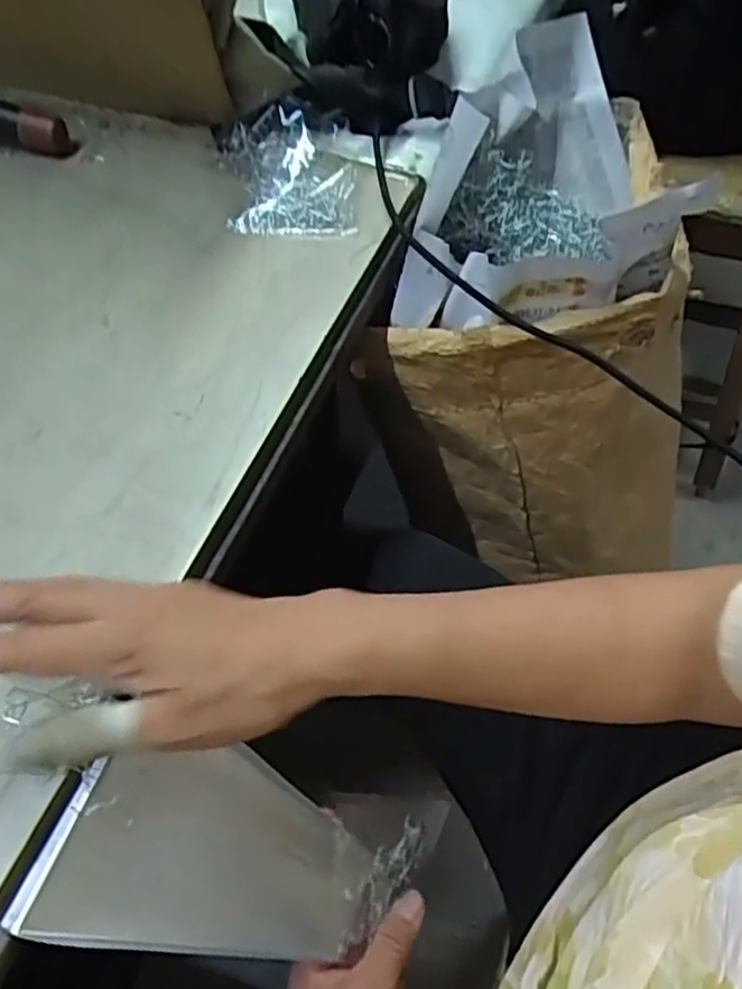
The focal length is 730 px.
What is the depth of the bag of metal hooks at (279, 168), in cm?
55.2
